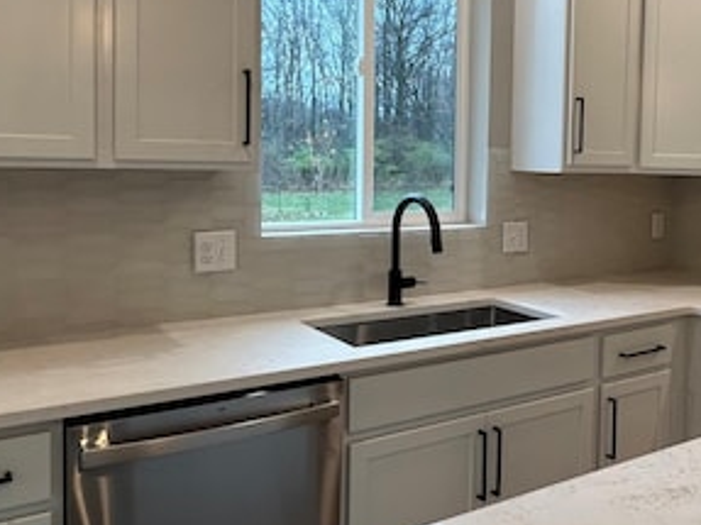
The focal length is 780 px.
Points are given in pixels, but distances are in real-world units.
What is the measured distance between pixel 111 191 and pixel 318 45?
0.82 m

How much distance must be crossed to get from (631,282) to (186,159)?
1923 millimetres

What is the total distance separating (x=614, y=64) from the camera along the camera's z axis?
8.95ft

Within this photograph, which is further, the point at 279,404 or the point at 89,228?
the point at 89,228

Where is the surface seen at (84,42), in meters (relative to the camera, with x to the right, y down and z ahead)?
(-0.61, -0.53, 1.97)

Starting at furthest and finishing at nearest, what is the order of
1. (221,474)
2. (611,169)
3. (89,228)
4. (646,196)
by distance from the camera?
1. (646,196)
2. (611,169)
3. (89,228)
4. (221,474)

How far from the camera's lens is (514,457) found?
2.33 meters

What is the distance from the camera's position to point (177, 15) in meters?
2.07

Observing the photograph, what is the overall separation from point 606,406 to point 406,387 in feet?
2.57

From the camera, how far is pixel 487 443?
89.3 inches

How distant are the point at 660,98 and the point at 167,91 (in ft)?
5.84

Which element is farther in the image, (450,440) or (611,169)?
(611,169)

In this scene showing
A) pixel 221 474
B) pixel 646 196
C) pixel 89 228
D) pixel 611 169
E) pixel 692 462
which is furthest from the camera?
pixel 646 196

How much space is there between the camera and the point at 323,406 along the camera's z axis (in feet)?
6.54

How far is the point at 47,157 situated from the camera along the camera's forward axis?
6.47ft

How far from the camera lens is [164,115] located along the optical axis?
6.85ft

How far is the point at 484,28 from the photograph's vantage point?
2.87 m

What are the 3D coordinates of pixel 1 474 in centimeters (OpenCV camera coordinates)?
(-64, 40, 171)

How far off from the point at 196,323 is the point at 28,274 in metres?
0.46

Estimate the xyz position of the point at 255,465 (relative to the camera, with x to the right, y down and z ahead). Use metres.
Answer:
(-0.20, 0.46, 1.94)

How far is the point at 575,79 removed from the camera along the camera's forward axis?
8.74 ft

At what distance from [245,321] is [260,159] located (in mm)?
491

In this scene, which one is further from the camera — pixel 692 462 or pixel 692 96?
pixel 692 96
